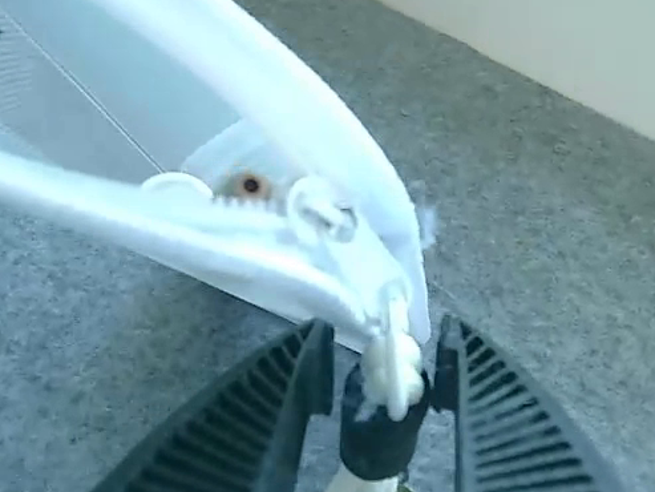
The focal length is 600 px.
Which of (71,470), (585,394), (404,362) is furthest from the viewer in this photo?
(585,394)

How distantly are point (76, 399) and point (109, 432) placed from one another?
2.1 cm

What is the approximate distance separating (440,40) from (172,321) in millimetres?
340

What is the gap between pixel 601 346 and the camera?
28.2cm

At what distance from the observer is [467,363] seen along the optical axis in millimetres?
111

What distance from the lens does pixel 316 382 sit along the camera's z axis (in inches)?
4.83

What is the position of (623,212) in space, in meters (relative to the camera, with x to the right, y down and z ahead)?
(0.181, -0.020, 0.353)

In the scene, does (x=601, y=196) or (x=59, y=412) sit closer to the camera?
(x=59, y=412)

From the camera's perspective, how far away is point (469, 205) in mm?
347

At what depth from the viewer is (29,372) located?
25.4 centimetres

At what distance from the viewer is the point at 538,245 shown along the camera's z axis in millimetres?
327

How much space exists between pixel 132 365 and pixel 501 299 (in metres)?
0.174

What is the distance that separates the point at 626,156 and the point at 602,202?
0.204ft

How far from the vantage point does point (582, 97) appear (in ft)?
1.449

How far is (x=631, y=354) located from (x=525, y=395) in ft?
0.698

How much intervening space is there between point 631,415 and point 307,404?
0.201 meters

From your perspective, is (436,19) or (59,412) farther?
(436,19)

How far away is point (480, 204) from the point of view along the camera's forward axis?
1.144ft

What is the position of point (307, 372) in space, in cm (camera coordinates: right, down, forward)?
(-0.4, 2.4, 11.7)

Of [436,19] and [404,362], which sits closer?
[404,362]

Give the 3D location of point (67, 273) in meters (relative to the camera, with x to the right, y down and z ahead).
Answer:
(-0.120, 0.012, 0.291)

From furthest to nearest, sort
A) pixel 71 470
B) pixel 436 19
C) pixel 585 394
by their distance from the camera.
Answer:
pixel 436 19 > pixel 585 394 > pixel 71 470

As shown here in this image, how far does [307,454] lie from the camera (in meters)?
0.236
